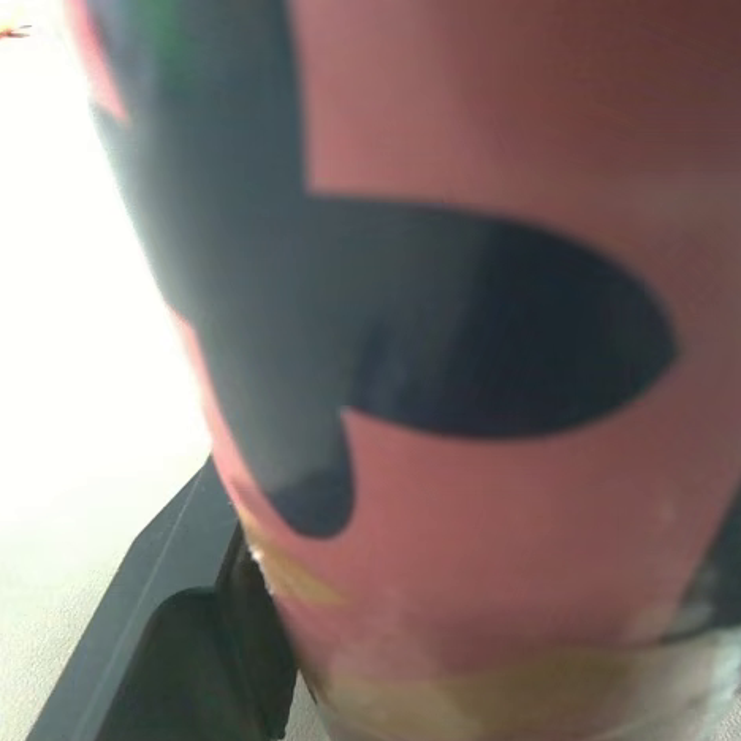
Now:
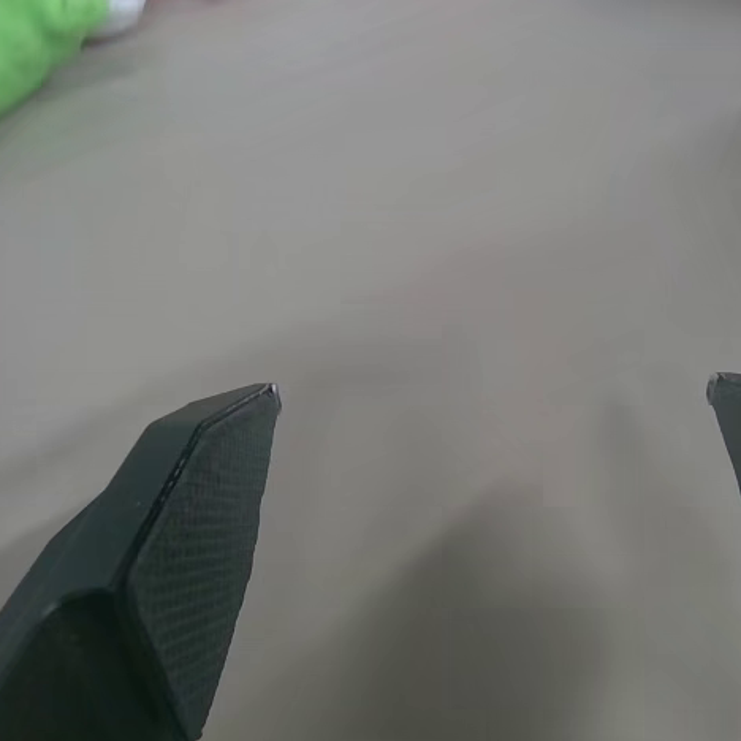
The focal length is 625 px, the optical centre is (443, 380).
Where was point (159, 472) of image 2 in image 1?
on the gripper
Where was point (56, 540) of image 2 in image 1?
on the gripper
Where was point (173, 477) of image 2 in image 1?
on the gripper
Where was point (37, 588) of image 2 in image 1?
on the gripper
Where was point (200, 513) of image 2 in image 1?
on the gripper
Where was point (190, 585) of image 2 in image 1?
on the gripper
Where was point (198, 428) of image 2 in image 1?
on the gripper
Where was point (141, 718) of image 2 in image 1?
on the gripper
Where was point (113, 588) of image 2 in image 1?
on the gripper
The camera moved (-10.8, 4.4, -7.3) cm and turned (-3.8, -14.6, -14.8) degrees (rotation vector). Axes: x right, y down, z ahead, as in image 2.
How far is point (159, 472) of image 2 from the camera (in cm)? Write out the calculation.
Match in image 1: it moves with the camera, so can't triangulate
Depth by eye: about 6.7 cm
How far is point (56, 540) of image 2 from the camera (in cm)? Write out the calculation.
Match in image 1: it moves with the camera, so can't triangulate
Depth by eye: about 6.2 cm
